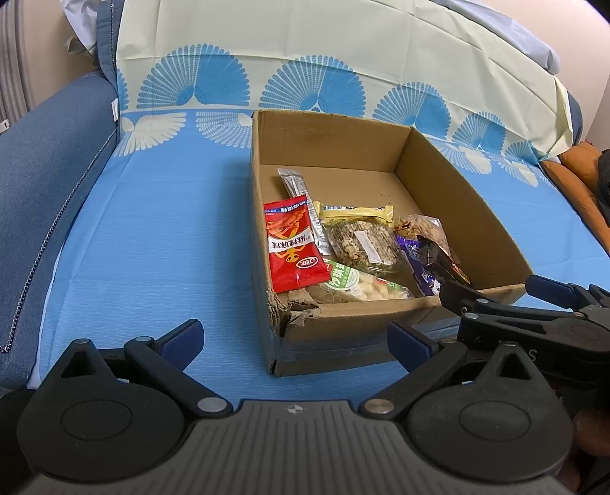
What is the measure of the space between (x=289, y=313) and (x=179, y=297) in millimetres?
188

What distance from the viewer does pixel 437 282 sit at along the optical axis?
28.9 centimetres

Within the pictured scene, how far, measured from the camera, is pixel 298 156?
1.521ft

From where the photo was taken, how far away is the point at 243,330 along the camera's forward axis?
30.1 cm

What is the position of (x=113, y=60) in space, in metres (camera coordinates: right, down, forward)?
(-0.428, -0.447, 0.434)

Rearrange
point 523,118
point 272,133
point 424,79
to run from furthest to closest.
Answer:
point 523,118, point 424,79, point 272,133

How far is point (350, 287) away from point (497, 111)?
0.92m

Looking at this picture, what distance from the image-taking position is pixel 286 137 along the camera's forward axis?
0.43 meters

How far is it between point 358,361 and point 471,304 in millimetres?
146

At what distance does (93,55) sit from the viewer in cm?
43.0

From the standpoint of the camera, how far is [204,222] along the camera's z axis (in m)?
0.40

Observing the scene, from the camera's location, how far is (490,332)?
101 mm

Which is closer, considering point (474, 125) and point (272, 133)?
point (272, 133)

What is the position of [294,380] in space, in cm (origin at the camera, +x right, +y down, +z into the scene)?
(-0.4, 12.9, 26.7)

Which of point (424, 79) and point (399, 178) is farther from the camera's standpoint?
point (424, 79)

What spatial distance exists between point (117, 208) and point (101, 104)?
0.27m

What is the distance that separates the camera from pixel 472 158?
71.5 centimetres
